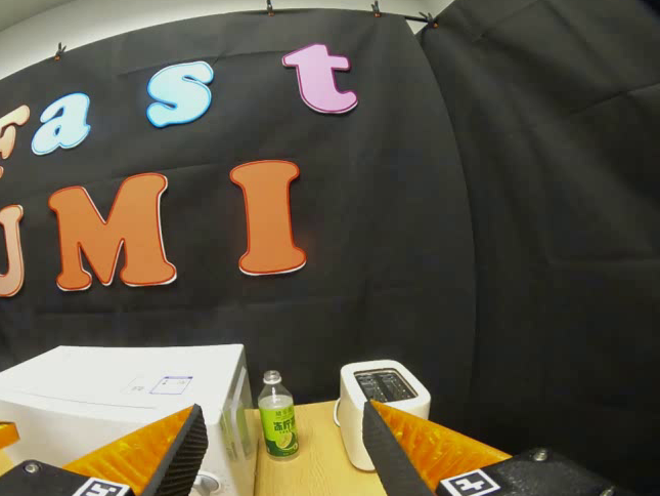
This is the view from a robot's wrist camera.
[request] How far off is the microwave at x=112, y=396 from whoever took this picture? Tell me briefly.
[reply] That's 314 mm.
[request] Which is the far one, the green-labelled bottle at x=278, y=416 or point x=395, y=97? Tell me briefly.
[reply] Point x=395, y=97 is further away.
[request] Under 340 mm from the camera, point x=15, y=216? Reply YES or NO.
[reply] NO
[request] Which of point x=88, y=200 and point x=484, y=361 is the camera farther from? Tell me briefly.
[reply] Point x=484, y=361 is the more distant one.
